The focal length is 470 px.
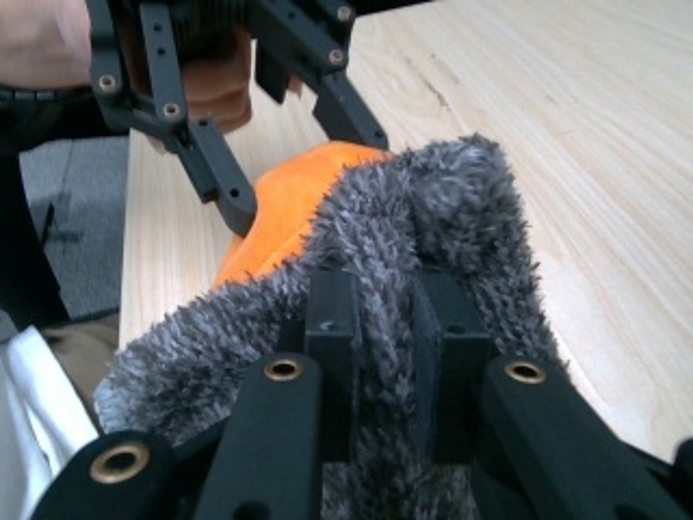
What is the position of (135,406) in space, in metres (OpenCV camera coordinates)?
(-0.042, 0.029, 0.092)

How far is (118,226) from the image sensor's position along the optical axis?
1.326 m

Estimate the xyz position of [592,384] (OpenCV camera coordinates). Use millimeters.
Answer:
(118, 60, 229)

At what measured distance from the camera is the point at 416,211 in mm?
98

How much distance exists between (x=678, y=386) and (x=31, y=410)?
1.223 feet

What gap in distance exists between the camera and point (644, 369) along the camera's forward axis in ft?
0.761

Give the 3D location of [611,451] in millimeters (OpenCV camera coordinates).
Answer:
(30, 22, 55)

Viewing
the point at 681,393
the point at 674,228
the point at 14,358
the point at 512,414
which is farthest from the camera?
the point at 14,358

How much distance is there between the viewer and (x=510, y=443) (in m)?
0.061

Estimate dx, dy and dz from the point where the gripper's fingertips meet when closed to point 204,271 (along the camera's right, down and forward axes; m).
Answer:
(-0.094, -0.001, 0.180)

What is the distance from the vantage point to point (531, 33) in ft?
1.525

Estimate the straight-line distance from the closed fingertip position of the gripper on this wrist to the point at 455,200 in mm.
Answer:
33

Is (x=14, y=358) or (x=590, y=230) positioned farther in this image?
(x=14, y=358)

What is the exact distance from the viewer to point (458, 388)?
7.7 cm

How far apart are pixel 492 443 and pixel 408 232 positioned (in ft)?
0.147

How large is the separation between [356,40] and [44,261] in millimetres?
404

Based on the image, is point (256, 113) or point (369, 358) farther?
point (256, 113)

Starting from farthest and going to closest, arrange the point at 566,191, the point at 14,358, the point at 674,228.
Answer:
the point at 14,358 → the point at 566,191 → the point at 674,228

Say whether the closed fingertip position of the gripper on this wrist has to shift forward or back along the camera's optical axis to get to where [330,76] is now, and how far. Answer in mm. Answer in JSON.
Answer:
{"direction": "forward", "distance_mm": 65}

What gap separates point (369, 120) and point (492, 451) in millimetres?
131

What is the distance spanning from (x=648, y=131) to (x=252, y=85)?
0.330m

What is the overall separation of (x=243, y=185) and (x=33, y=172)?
1740 millimetres

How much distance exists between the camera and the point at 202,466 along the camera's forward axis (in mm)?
67

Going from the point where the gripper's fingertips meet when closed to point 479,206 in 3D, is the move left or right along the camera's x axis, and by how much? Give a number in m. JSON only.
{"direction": "right", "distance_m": 0.021}

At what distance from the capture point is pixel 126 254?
30.8 centimetres

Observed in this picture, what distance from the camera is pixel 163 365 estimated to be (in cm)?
9.1

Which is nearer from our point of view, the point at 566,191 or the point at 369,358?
the point at 369,358
